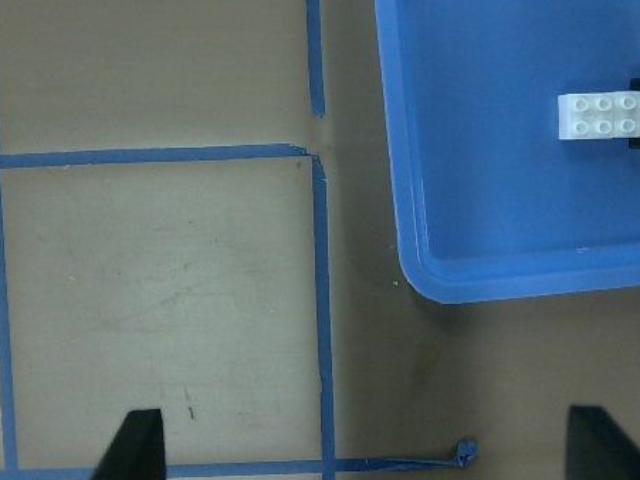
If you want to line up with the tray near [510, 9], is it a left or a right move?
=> To line up with the tray near [510, 9], the gripper must shift right.
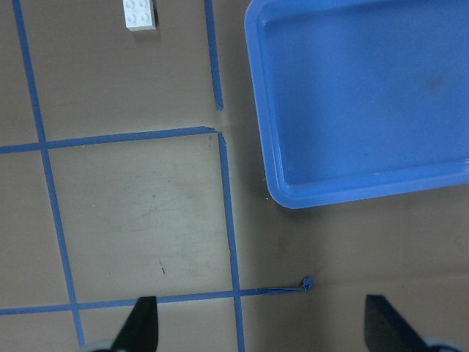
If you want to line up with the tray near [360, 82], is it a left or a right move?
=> To line up with the tray near [360, 82], the gripper must shift right.
